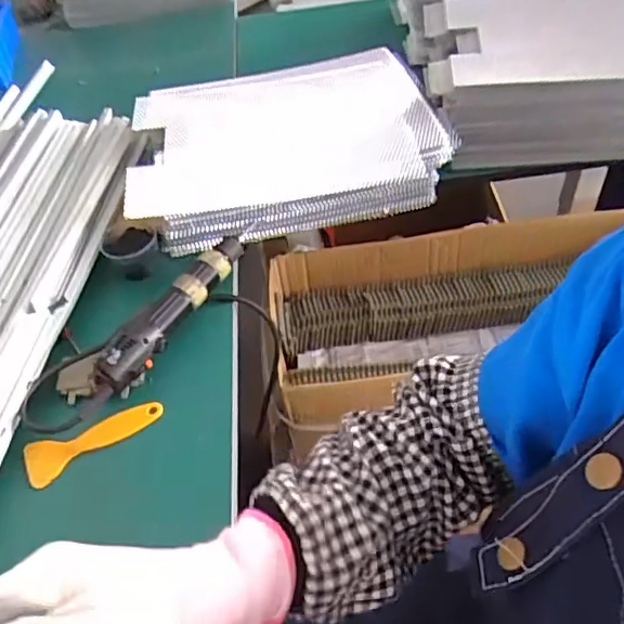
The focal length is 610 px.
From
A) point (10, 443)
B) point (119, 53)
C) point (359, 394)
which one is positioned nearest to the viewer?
point (10, 443)

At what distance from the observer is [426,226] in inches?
39.69

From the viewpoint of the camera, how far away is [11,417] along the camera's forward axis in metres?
0.561

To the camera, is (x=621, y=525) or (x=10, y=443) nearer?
(x=621, y=525)

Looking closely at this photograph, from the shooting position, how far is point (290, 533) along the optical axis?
0.319 meters

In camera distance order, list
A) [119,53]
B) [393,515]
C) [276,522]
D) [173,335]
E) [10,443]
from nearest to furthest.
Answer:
[276,522] < [393,515] < [10,443] < [173,335] < [119,53]

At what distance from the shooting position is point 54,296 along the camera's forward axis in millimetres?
672

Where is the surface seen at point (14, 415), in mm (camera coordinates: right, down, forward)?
(-275, 96, 563)

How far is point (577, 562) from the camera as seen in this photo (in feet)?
0.865

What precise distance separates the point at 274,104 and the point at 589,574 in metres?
0.671

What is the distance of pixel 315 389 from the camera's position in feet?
2.370

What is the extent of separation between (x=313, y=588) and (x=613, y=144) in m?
0.629

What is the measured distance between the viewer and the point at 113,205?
742 millimetres

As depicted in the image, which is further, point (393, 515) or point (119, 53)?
point (119, 53)

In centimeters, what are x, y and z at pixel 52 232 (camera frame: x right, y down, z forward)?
(-30.3, -9.3, 71.1)

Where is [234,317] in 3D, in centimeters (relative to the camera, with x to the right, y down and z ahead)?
(-8.7, 0.7, 68.2)

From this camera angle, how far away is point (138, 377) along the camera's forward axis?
607 millimetres

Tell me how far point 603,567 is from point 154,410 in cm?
43.7

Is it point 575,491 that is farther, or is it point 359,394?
point 359,394

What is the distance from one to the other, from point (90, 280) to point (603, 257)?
21.82 inches

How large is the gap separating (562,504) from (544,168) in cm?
57.7

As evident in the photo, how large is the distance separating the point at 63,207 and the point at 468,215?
63.1 cm

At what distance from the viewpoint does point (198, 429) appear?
660mm
